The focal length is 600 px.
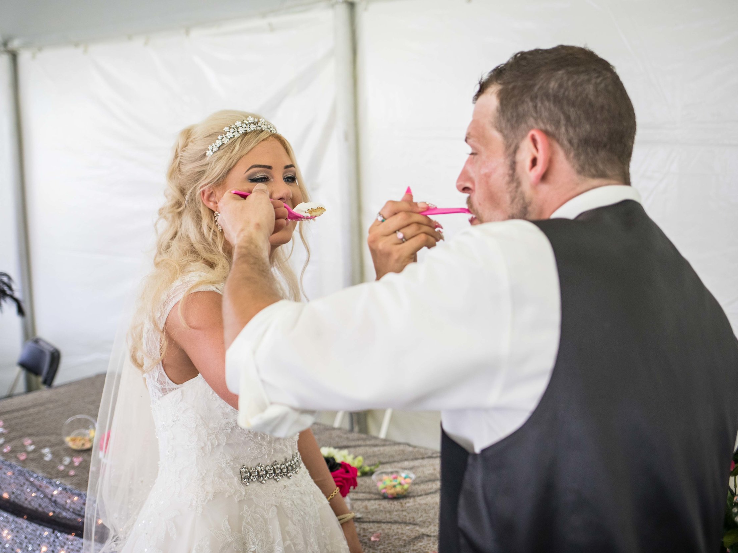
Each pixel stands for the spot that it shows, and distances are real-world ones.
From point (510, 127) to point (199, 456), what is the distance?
1.16 meters

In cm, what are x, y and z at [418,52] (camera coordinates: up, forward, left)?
(129, 343, -29)

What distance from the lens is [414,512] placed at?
241cm

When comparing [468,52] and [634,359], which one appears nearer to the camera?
[634,359]

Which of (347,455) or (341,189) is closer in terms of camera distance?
(347,455)

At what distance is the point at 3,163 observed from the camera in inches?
205

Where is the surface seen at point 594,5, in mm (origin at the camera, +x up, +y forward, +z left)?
(1300, 2866, -1081)

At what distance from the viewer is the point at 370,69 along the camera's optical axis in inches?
143

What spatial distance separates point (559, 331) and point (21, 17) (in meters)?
5.13

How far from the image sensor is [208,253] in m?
1.85

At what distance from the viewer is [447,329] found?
0.86 m

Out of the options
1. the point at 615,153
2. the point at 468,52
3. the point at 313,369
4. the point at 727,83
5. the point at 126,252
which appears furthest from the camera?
the point at 126,252

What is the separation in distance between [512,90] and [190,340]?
974 millimetres

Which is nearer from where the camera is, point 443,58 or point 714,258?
point 714,258

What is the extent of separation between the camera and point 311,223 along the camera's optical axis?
377cm

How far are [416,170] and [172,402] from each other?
2294mm

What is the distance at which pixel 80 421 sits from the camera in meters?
3.46

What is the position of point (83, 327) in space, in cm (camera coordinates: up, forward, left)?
(-44, 514, 247)

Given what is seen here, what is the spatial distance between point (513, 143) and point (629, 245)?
0.96ft

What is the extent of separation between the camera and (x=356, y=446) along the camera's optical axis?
3189 mm

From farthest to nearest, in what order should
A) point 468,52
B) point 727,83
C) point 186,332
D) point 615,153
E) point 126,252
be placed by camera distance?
point 126,252 → point 468,52 → point 727,83 → point 186,332 → point 615,153

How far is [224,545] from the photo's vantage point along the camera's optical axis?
152 centimetres

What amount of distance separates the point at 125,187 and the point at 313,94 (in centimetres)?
187
